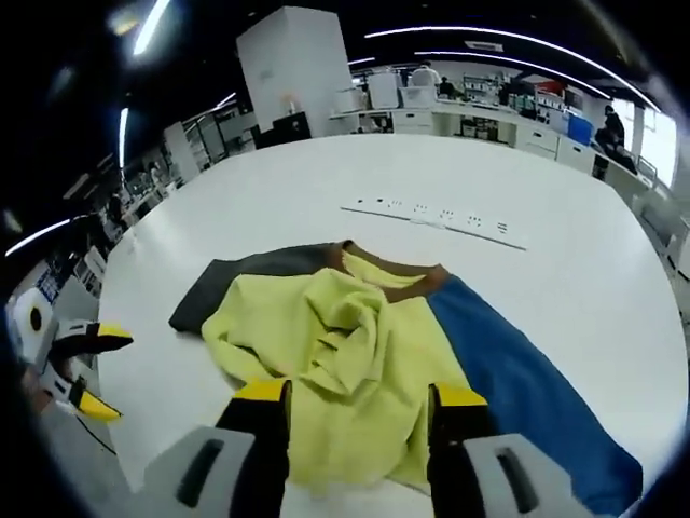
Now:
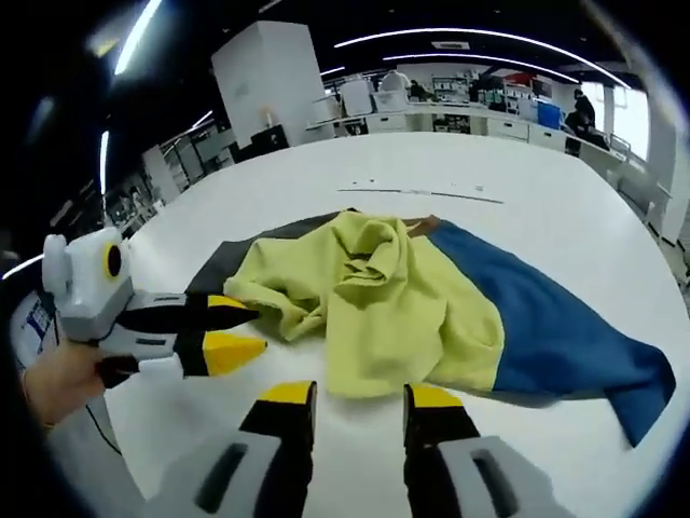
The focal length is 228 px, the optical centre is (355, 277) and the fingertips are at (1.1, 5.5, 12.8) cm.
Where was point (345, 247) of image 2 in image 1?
[321, 318]
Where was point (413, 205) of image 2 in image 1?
[421, 244]
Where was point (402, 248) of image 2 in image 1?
[380, 343]
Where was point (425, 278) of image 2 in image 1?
[401, 380]
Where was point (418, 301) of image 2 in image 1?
[389, 408]
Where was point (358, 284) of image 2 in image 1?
[319, 384]
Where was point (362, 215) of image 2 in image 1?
[347, 277]
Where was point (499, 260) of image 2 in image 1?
[505, 342]
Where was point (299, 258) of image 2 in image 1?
[271, 321]
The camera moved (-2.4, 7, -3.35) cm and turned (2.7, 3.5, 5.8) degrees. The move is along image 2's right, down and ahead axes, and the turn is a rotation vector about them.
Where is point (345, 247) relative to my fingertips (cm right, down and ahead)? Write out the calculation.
Same point in image 1: (321, 318)
Lens distortion: small
Corrected for the turn = (321, 318) rotated by (-2.7, -3.5, -5.8) degrees = (311, 334)
Disparity in y = 334 - 247 = 87 px
Pixels from centre = 334 - 277 = 57 px
Depth = (focal length × move down - pixels from centre × move ahead) / disparity = (228 × 7 - 57 × (-3.35)) / 87 = (1596 - (-190.95)) / 87 = 1786.95 / 87 = 20.5 cm
Right of the camera = (x - centre x) × depth / focal length = (345 - 355) × 20.5 / 228 = -0.9 cm
Down from the camera = (y - centre y) × depth / focal length = (247 - 277) × 20.5 / 228 = -2.7 cm
Offset = (right, down, depth) - fingertips = (-0.9, -2.7, 20.5) - (1.1, 5.5, 12.8) = (-2.0, -8.2, 7.7) cm
Between the fingers? no
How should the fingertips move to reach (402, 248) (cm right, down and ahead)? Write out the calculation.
Same point in image 1: (380, 343)
Lens distortion: small
Corrected for the turn = (380, 343) rotated by (-2.7, -3.5, -5.8) degrees = (373, 352)
Disparity in y = 352 - 248 = 104 px
Pixels from centre = 352 - 277 = 75 px
Depth = (focal length × move down - pixels from centre × move ahead) / disparity = (228 × 7 - 75 × (-3.35)) / 104 = (1596 - (-251.25)) / 104 = 1847.25 / 104 = 17.8 cm
Right of the camera = (x - centre x) × depth / focal length = (402 - 355) × 17.8 / 228 = 3.7 cm
Down from the camera = (y - centre y) × depth / focal length = (248 - 277) × 17.8 / 228 = -2.3 cm
Offset = (right, down, depth) - fingertips = (3.7, -2.3, 17.8) - (1.1, 5.5, 12.8) = (2.6, -7.8, 5.0) cm
Between the fingers? no
